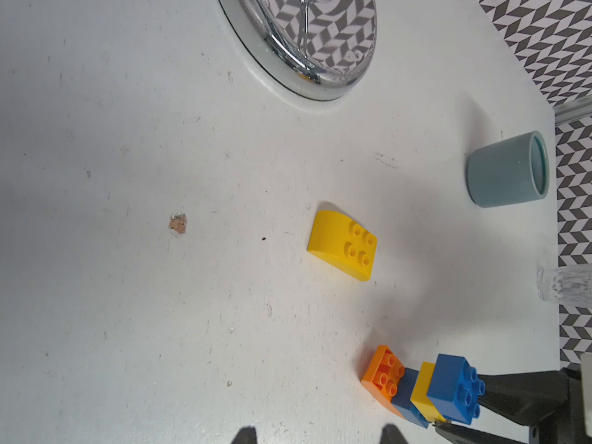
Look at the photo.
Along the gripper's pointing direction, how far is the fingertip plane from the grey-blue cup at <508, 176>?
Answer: Approx. 31.6 cm.
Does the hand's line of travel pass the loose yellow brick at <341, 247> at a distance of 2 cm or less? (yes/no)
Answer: No.
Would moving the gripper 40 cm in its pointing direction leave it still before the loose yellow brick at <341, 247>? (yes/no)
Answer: No.
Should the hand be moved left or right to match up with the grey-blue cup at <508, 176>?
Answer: Right.
